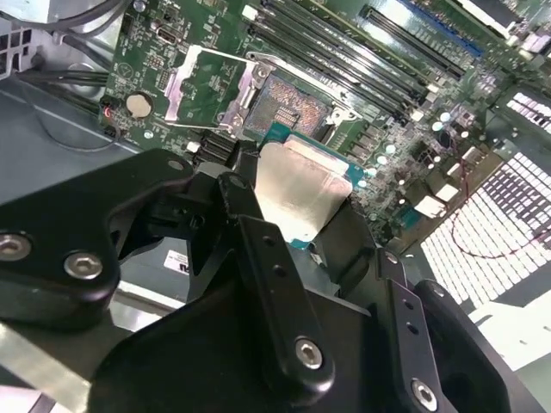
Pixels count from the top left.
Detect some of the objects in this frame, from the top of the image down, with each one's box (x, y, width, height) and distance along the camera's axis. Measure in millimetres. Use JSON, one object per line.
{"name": "green motherboard", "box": [101, 0, 450, 243], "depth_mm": 272}
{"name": "black ram slot", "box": [264, 0, 162, 96], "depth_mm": 243}
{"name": "black cable", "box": [0, 0, 121, 31], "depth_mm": 199}
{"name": "black ram slot", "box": [360, 8, 105, 73], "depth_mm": 239}
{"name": "black ram slot", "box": [259, 8, 158, 98], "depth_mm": 245}
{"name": "black ram slot", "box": [263, 15, 149, 96], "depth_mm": 247}
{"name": "black ram slot", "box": [253, 22, 146, 92], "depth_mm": 258}
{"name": "black cable", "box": [63, 35, 48, 36], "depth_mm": 280}
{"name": "black cable", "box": [15, 70, 93, 17], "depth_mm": 285}
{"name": "black cable", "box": [25, 80, 74, 36], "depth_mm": 300}
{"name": "black cable", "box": [21, 84, 101, 69], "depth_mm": 283}

